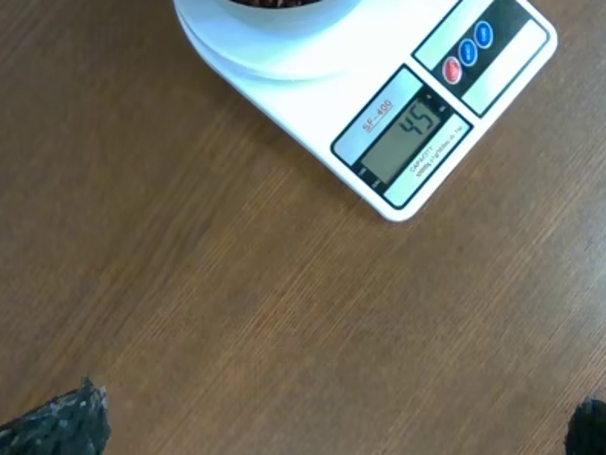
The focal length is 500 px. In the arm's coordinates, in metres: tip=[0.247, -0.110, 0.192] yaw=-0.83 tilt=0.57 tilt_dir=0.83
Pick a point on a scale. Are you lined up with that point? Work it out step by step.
Scale: at (386, 72)
Going straight down, the gripper lands at: (362, 341)
Gap right in the picture ~ 0.014 m
Gap up in the picture ~ 0.156 m
Picture right, in the arm's axes = (cos(yaw), sin(yaw)) = (cos(-0.83), sin(-0.83)) = (0.675, -0.738)
Picture up, in the arm's axes = (-sin(yaw), cos(yaw)) = (0.738, 0.675)
Move = gap right * picture right + gap up * picture up = 0.014 * (0.675, -0.738) + 0.156 * (0.738, 0.675) = (0.125, 0.095) m
Target = tip + move = (0.247, -0.110) + (0.125, 0.095) = (0.372, -0.015) m
Distance to move = sqrt(0.125**2 + 0.095**2) = 0.157 m
Lined up (within 0.02 m)? 0.157 >= 0.02, so no
